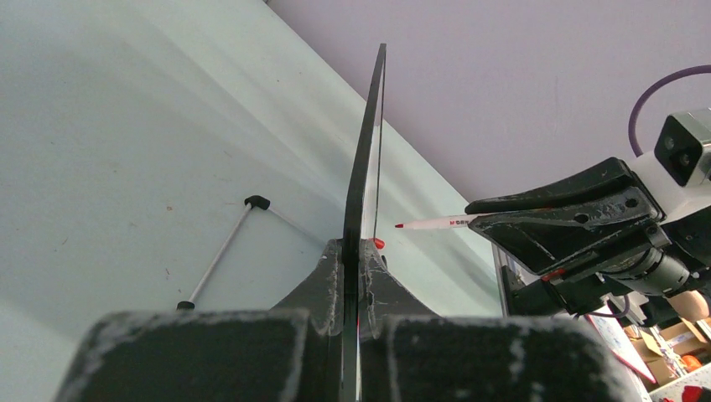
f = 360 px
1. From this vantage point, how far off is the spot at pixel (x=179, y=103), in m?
About 0.372 metres.
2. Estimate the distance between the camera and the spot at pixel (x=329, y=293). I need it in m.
About 0.088 metres.
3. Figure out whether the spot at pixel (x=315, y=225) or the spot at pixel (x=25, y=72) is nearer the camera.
The spot at pixel (x=25, y=72).
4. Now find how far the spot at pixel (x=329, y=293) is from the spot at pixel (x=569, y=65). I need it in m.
About 0.814 metres.
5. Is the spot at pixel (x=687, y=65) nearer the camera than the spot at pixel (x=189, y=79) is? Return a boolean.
False
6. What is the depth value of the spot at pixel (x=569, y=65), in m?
About 0.714 metres.
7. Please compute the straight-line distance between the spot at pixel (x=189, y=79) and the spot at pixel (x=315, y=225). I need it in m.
About 0.221 metres.
